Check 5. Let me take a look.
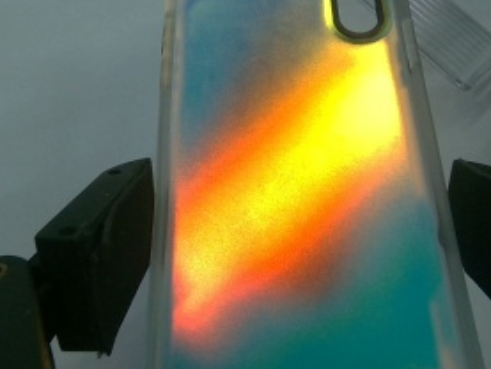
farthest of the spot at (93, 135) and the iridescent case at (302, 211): the spot at (93, 135)
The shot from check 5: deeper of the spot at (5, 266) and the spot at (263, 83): the spot at (263, 83)
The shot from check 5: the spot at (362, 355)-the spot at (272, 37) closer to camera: the spot at (362, 355)
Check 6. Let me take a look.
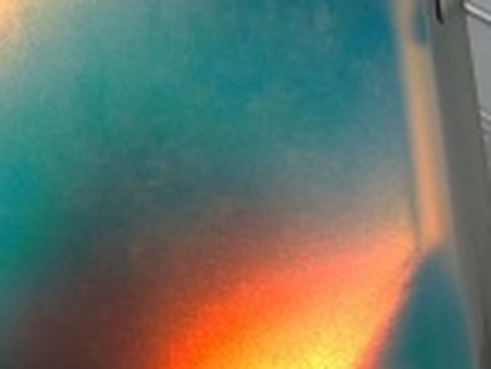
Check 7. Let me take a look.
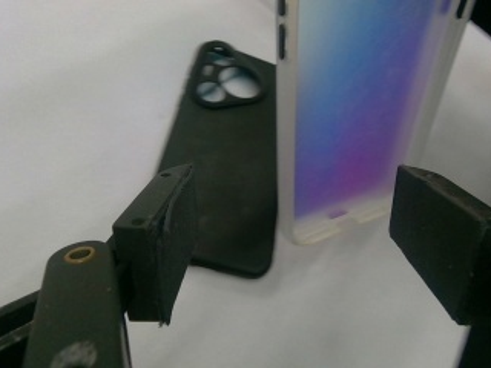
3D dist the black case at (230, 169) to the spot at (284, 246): 5.9 cm
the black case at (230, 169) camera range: 20.9 cm
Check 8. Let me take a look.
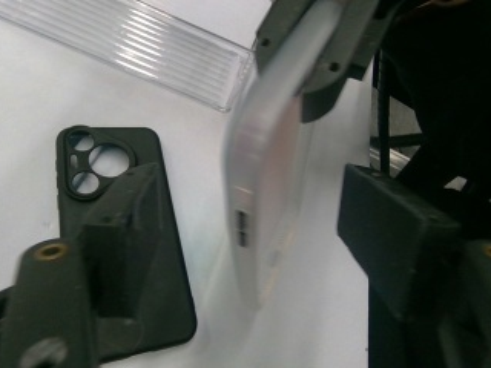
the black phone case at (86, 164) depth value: 22.8 cm
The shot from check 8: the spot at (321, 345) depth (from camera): 24.6 cm
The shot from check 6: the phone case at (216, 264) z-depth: 8.9 cm
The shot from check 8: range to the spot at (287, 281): 26.0 cm
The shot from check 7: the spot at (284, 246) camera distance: 20.9 cm
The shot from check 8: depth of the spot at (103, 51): 29.9 cm
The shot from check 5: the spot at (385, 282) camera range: 7.9 cm
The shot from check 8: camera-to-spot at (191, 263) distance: 23.6 cm
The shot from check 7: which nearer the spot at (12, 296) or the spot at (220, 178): the spot at (12, 296)
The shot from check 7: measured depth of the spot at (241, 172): 21.0 cm
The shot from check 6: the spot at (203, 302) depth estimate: 8.7 cm
